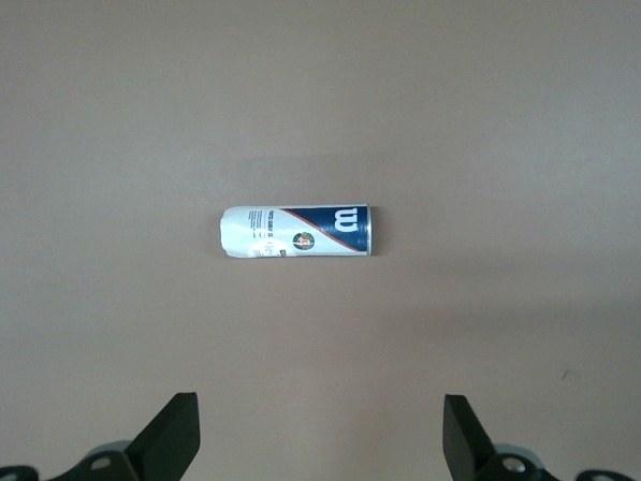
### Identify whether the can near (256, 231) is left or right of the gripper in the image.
left

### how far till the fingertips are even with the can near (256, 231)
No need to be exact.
42 cm

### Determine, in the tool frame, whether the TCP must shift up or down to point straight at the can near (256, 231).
up

